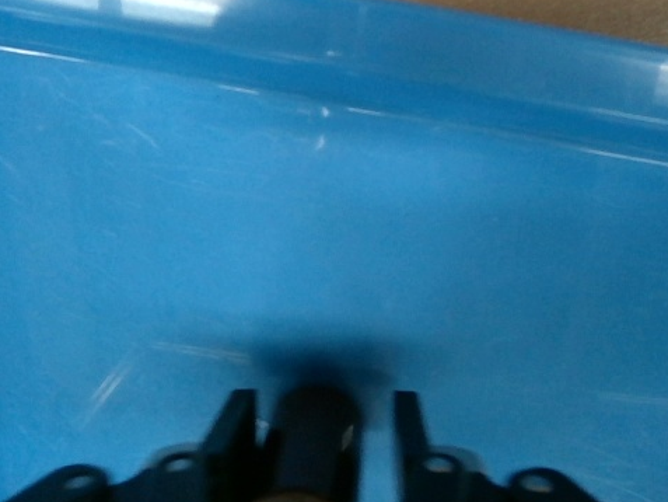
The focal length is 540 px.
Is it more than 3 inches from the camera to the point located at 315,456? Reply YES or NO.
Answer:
YES
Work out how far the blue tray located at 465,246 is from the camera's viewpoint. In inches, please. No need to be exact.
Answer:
The camera depth at the blue tray located at 465,246 is 6 inches.
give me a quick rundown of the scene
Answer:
The view is mostly a shiny, scuffed blue surface that looks like the inside of a plastic tray or bin. Black gripper parts come in from the bottom edge and cast a soft shadow. A bit of brown surface shows at the top right.
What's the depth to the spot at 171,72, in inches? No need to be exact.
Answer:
The spot at 171,72 has a depth from the camera of 5 inches.
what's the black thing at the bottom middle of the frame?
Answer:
Looks like the robot's gripper
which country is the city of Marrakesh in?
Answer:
Marrakesh is in Morocco.
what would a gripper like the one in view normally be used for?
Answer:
It's used for grasping, holding and moving objects.
